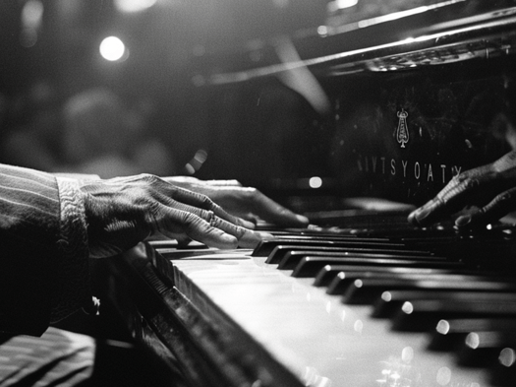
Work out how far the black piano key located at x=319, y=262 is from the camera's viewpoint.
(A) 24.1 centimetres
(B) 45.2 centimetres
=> (B) 45.2 centimetres
